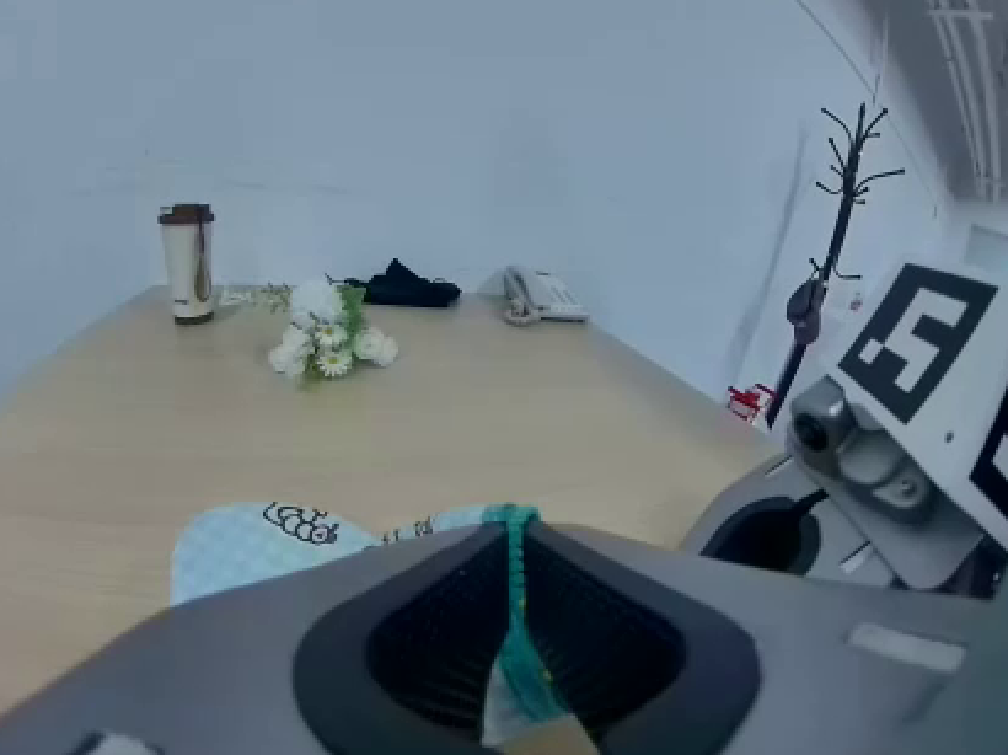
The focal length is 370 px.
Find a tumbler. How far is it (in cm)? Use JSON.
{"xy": [185, 261], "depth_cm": 44.2}
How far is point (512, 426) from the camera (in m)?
0.409
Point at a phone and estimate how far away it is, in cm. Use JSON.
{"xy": [539, 296], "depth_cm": 83.7}
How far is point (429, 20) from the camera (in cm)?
66.5
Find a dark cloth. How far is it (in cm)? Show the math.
Pixel: (406, 286)
Edges: (360, 281), (458, 286)
Size in pixels = sqrt((458 - 360)**2 + (286 - 281)**2) = 98 px
True size ~ 23.0 cm
Distance from the camera = focal length * true size / size in pixels = 370 * 23.0 / 98 = 86.8 cm
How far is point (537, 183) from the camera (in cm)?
91.8
